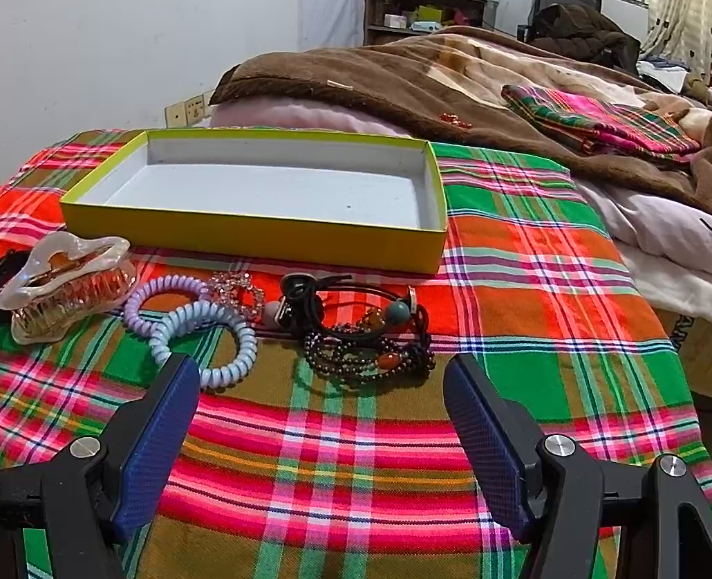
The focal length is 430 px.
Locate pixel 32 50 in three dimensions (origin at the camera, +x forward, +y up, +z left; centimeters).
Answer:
(65.8, 54.4, 74.8)

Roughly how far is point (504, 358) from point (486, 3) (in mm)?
2394

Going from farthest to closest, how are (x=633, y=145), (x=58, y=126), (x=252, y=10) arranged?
(x=252, y=10) > (x=58, y=126) > (x=633, y=145)

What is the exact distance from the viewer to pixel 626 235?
0.49 metres

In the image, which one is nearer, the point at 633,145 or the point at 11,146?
the point at 633,145

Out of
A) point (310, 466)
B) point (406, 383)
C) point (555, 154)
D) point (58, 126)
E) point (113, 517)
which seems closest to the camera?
point (113, 517)

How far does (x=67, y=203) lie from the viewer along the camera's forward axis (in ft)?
0.83

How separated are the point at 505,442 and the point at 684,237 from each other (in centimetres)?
57.1

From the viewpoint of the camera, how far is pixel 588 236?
31.5 cm

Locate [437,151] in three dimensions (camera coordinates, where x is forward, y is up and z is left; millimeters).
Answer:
(426, 143, -87)

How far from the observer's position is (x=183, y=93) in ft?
3.88

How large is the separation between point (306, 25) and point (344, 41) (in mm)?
409

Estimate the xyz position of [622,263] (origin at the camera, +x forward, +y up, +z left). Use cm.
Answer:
(29.2, 1.5, -21.4)

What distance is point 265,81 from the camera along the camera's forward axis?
0.57 m

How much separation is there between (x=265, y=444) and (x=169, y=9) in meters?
1.30

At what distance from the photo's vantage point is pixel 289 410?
18.7cm

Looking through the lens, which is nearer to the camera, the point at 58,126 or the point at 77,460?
the point at 77,460

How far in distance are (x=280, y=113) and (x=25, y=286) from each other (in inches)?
18.33

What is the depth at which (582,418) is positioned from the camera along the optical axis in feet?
0.62

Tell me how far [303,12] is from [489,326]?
1855 mm

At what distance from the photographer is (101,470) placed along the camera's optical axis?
6.7 centimetres

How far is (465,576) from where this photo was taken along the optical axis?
0.13 meters

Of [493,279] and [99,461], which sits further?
[493,279]
